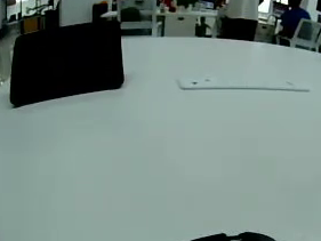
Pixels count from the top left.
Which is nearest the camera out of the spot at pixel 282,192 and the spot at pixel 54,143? The spot at pixel 282,192
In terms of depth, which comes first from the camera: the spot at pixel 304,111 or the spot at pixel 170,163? The spot at pixel 170,163
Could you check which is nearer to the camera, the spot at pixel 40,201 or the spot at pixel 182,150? The spot at pixel 40,201
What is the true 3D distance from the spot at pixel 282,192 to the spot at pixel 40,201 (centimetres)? Approx. 24.1 cm
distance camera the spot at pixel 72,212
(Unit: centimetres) Approx. 19.8 cm
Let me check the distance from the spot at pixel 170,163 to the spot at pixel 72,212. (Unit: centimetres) Approx. 11.4 cm
